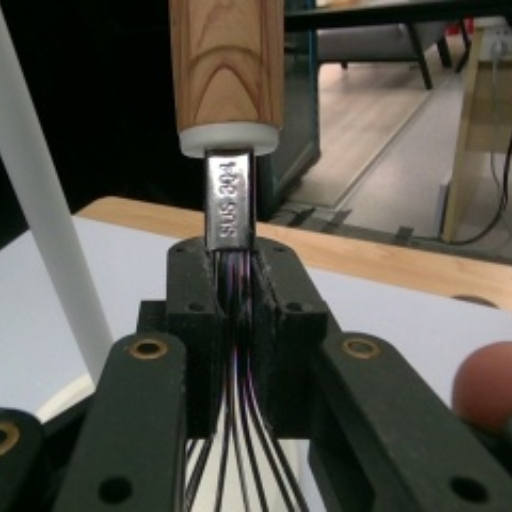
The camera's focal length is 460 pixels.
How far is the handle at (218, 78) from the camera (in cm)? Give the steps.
Actual size ≈ 2.4 cm
Opposite edges: (173, 78), (282, 78)
Apparent size = 282 - 173 = 109 px
Depth = focal length · actual size / apparent size = 460 · 2.4 / 109 = 10.1 cm
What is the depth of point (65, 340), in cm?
45.1
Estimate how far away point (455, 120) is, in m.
2.548
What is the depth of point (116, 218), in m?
0.690
